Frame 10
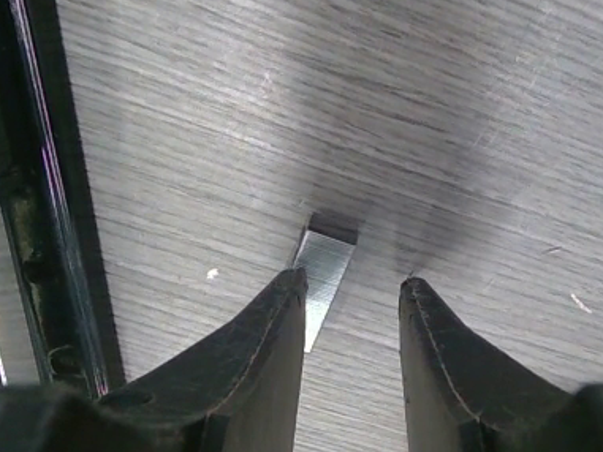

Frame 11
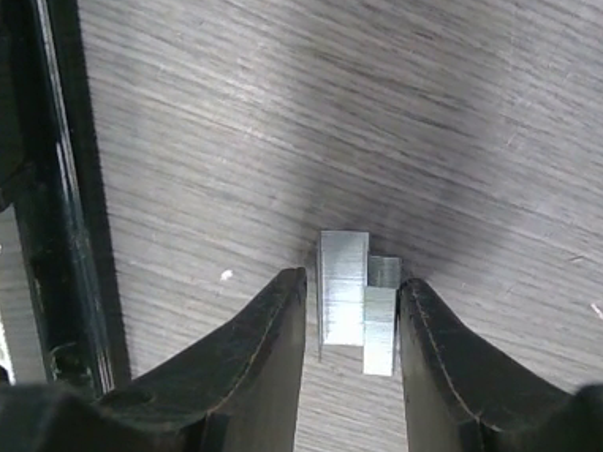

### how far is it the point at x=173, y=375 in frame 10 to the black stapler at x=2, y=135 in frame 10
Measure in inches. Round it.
about 3 in

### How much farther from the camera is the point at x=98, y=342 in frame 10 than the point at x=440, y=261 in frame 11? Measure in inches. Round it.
1 in

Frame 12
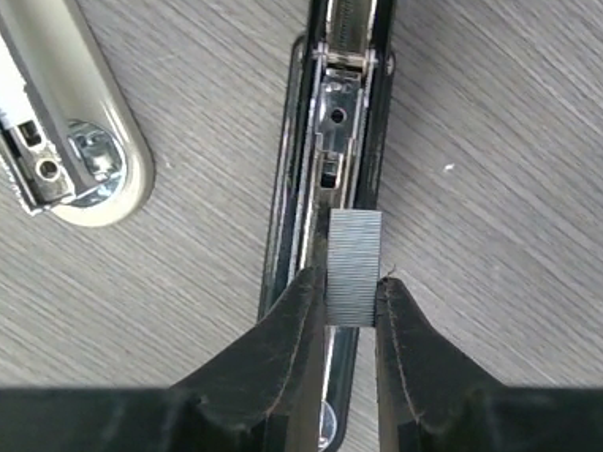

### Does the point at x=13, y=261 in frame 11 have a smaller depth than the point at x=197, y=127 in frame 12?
yes

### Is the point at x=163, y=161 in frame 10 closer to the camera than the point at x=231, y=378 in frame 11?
no

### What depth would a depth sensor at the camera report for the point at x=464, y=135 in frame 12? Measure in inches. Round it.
about 8 in

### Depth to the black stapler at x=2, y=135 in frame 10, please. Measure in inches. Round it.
about 5 in

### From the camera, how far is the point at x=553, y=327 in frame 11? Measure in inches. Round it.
about 6 in

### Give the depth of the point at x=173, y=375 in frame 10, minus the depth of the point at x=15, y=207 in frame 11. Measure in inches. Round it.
-2 in

